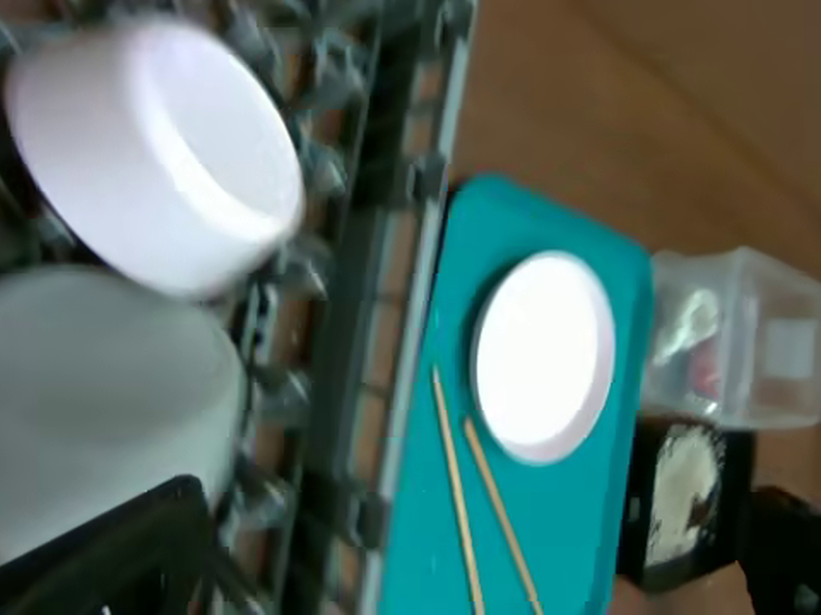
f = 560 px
The width of the white cup near <151, 134> is 3.8 in.
The depth of the white cup near <151, 134> is 7.7 in.
The camera sees the wooden chopstick near <438, 395> at a depth of 17.2 in.
Relative to the camera, the dish rack sits at a depth of 14.3 in.
